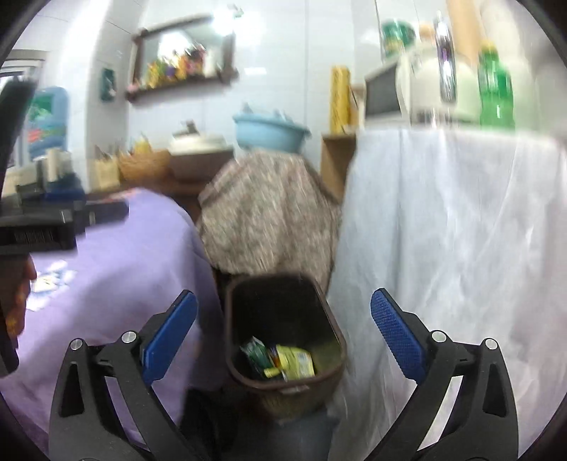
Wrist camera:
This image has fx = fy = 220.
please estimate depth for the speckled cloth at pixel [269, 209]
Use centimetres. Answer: 82.0 cm
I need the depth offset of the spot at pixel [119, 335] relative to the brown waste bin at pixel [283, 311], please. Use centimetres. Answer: -42.3 cm
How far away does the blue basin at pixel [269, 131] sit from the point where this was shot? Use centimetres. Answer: 79.2 cm
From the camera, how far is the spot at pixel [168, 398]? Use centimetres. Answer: 15.2 cm
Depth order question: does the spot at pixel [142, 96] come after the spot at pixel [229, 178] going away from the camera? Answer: yes
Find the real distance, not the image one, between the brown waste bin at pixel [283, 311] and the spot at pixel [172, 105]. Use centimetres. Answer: 129.4 cm
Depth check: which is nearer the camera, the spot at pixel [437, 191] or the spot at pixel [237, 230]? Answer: the spot at pixel [437, 191]
